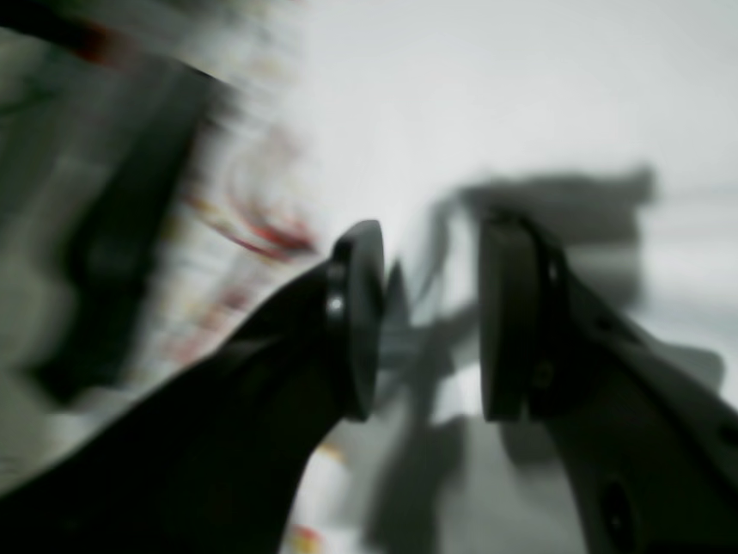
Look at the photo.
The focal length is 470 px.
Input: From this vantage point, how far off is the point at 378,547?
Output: 14.0 centimeters.
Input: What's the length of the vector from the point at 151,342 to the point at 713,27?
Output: 25.5 centimeters.
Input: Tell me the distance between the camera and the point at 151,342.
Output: 24.8 centimeters.
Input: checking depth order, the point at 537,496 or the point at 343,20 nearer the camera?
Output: The point at 537,496.
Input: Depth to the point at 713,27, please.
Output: 9.8 centimeters.
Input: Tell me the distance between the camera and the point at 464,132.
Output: 14.3 centimeters.
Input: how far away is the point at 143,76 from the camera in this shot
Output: 24.8 centimeters.
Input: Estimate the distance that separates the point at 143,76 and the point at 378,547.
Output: 23.6 centimeters.
